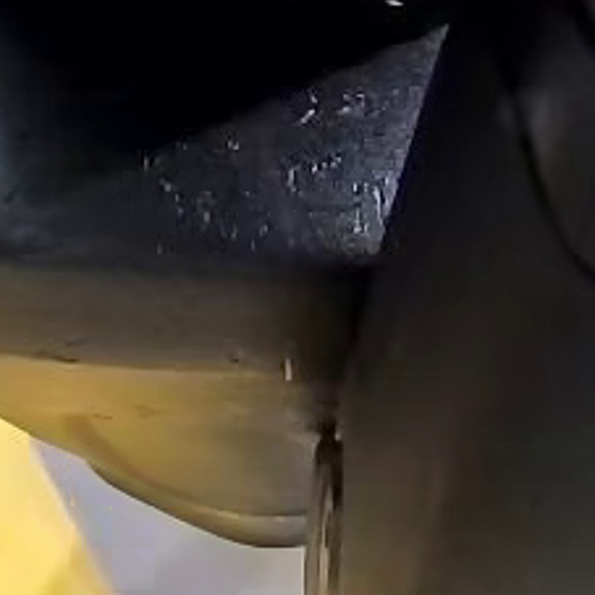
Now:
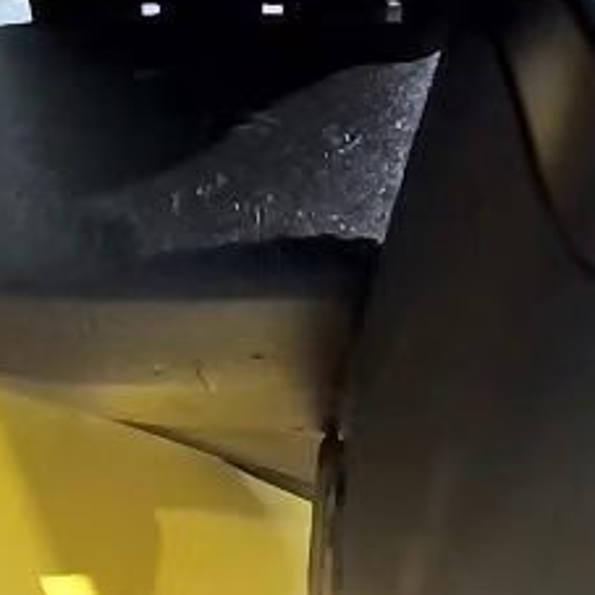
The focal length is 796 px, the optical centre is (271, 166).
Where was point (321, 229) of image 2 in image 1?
moved
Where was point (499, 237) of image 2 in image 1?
on the gripper
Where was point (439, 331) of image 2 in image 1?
on the gripper
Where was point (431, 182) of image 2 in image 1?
on the gripper
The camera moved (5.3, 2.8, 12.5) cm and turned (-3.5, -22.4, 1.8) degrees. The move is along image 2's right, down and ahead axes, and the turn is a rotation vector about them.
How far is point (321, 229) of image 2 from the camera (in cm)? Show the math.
Same point in image 1: it moved, so can't triangulate
Estimated depth: about 8.0 cm
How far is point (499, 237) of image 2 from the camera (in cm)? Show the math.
Same point in image 1: it moves with the camera, so can't triangulate
Estimated depth: about 6.6 cm
